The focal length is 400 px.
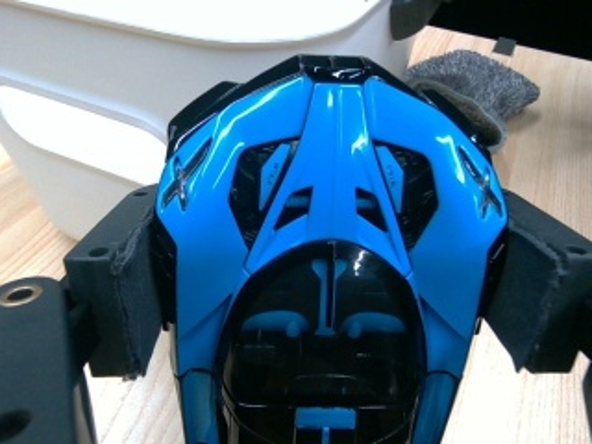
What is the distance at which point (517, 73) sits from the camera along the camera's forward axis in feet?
1.213

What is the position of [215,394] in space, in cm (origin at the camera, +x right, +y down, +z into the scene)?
(-1.7, 3.6, 8.3)

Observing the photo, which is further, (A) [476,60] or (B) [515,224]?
(A) [476,60]

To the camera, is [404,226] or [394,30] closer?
[404,226]

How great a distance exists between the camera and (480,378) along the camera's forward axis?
7.68 inches

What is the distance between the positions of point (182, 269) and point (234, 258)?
0.010m

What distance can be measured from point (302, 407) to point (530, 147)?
336 mm

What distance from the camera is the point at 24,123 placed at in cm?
17.9

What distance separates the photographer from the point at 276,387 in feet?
0.264

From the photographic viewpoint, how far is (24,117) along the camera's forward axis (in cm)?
17.9

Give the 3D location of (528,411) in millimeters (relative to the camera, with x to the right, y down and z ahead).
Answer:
(107, 88, 185)

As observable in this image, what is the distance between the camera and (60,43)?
136 millimetres

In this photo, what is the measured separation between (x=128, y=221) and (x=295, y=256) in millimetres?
35

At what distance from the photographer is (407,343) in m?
0.079

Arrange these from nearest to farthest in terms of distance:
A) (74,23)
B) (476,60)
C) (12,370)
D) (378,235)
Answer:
(12,370)
(378,235)
(74,23)
(476,60)

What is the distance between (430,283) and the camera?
0.077 metres

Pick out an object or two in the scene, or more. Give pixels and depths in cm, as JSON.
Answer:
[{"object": "cloth", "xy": [472, 78], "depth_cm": 36.6}]

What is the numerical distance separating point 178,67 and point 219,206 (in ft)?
0.245
